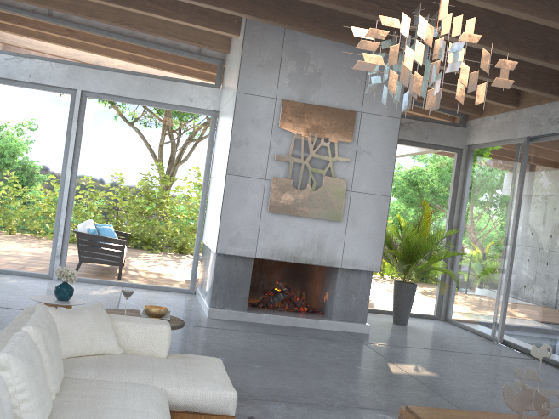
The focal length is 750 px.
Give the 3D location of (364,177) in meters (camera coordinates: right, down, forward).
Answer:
(1.04, -0.39, 9.20)

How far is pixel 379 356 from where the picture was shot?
7.77 m

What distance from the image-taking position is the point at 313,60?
9.05 metres

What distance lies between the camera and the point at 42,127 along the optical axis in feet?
34.7

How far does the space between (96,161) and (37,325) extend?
7329 millimetres

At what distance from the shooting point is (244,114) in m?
8.92

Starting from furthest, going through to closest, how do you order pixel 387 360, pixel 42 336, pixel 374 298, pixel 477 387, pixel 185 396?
1. pixel 374 298
2. pixel 387 360
3. pixel 477 387
4. pixel 185 396
5. pixel 42 336

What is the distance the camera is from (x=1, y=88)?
1048cm

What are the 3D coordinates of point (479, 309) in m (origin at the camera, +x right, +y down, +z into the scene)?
(2.81, 1.41, 10.55)

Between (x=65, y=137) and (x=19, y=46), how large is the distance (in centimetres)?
138

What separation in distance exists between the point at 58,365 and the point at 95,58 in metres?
7.64

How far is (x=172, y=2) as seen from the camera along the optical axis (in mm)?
9210

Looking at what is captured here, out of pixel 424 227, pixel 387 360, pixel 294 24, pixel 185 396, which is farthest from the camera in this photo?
pixel 424 227

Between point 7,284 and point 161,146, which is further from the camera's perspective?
point 161,146

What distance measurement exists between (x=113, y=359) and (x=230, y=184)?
4.43m

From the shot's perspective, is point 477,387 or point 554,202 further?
point 554,202

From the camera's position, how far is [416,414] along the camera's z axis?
4.14 m

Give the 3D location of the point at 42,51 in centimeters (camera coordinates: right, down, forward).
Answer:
(-328, -220, 1056)

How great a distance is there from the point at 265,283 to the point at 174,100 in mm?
2963

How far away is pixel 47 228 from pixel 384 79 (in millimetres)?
7781

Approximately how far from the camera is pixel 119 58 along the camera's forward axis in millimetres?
10746

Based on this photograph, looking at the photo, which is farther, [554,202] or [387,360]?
[554,202]

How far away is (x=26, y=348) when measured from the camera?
10.6 feet
